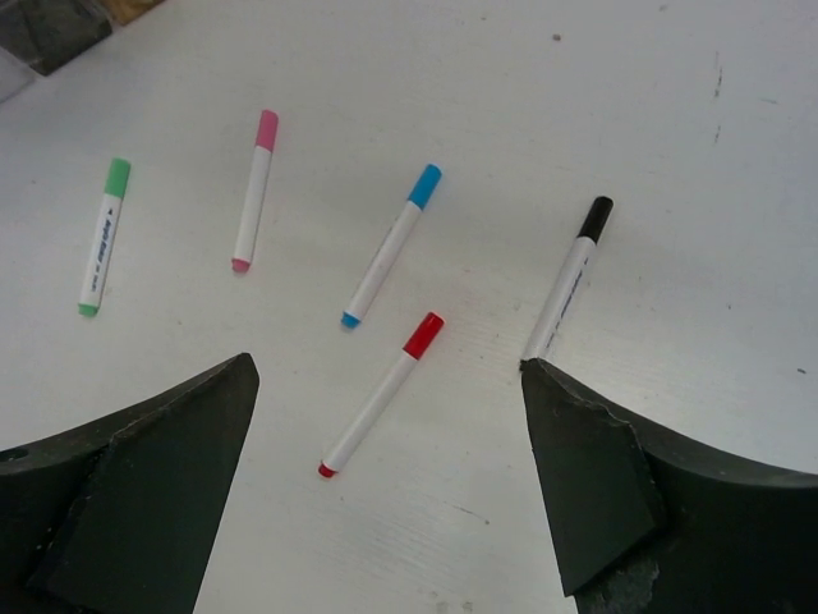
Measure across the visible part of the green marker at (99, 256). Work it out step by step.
True size: about 12.3 cm
Endpoints: (86, 315), (121, 160)
Size in the image = sqrt((121 - 86)^2 + (315 - 160)^2) = 159 px
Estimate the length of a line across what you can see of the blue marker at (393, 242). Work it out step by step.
True size: about 12.3 cm
Endpoints: (346, 326), (436, 167)
Size in the image = sqrt((436 - 346)^2 + (326 - 167)^2) = 183 px
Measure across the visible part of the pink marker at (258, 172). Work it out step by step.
True size: about 12.3 cm
Endpoints: (239, 271), (271, 112)
Size in the image = sqrt((271 - 239)^2 + (271 - 112)^2) = 162 px
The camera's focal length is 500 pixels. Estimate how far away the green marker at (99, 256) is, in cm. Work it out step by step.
Depth = focal length * true size / size in the image = 500 * 12.3 / 159 = 38.7 cm
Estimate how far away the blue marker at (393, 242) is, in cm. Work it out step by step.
Depth = focal length * true size / size in the image = 500 * 12.3 / 183 = 33.6 cm
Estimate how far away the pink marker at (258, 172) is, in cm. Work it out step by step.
Depth = focal length * true size / size in the image = 500 * 12.3 / 162 = 38.0 cm
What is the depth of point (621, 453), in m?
0.083
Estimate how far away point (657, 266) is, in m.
0.309
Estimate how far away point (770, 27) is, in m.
0.327
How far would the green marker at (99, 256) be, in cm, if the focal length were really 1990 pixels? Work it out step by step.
Depth = focal length * true size / size in the image = 1990 * 12.3 / 159 = 153.9 cm
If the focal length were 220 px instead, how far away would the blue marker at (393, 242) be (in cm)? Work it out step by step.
Depth = focal length * true size / size in the image = 220 * 12.3 / 183 = 14.8 cm
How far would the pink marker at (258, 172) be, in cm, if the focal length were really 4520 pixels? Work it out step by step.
Depth = focal length * true size / size in the image = 4520 * 12.3 / 162 = 343.2 cm
